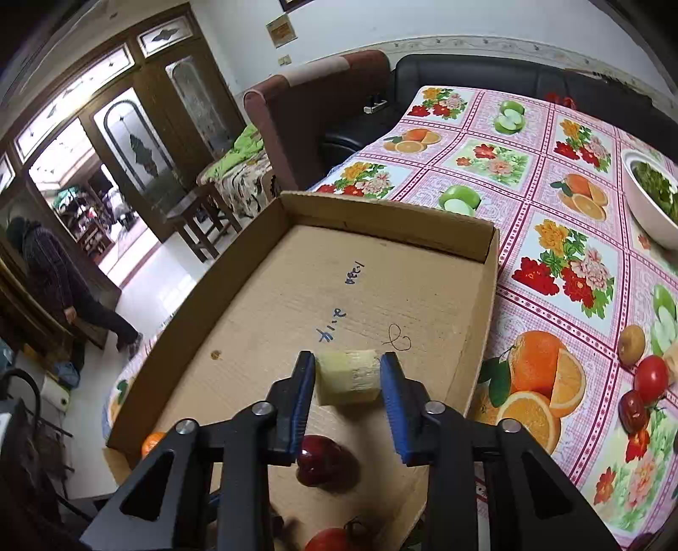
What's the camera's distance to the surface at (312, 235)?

The surface at (312, 235) sits about 0.244 m away.

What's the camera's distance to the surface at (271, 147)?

The surface at (271, 147) sits about 1.109 m away.

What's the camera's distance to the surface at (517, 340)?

The surface at (517, 340) sits about 0.141 m away.

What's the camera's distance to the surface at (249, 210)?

The surface at (249, 210) sits about 1.747 m away.

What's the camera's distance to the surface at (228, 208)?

The surface at (228, 208) sits about 1.718 m away.

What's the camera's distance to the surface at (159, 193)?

The surface at (159, 193) sits about 2.135 m away.

